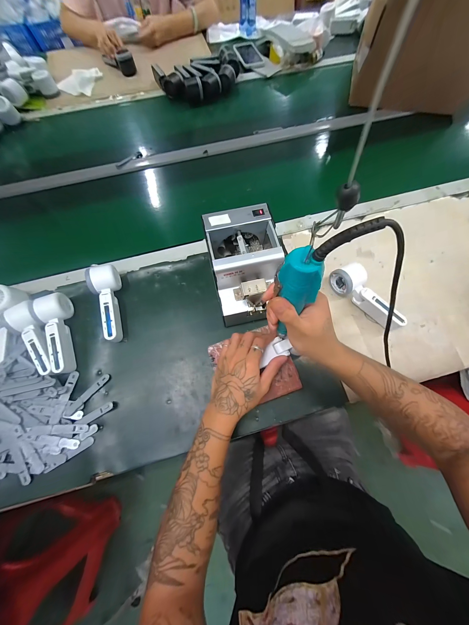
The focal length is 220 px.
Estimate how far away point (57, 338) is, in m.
0.415
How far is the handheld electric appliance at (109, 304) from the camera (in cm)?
46.1
